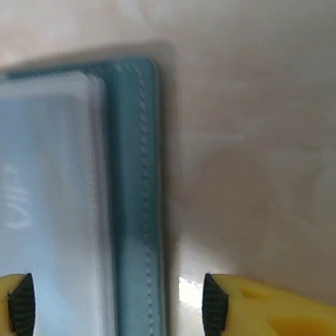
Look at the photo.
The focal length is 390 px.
From the viewpoint of this photo, the spot at pixel <203, 100> is 0.099 meters away.
The difference in camera distance, the pale grey card at <33, 192> minus the spot at pixel <208, 30>, is 0.025 meters.
Relative to the camera, the spot at pixel <231, 13> sits at a depth of 0.092 meters.
The 3D distance between the pale grey card at <33, 192> and the spot at pixel <313, 289> comes to 0.082 meters.
Along the camera's viewing axis, the spot at pixel <330, 272> is 0.091 meters out.
The spot at pixel <241, 144> has a depth from the camera of 0.096 meters.
The image puts the spot at pixel <297, 107> at a depth of 0.089 meters.
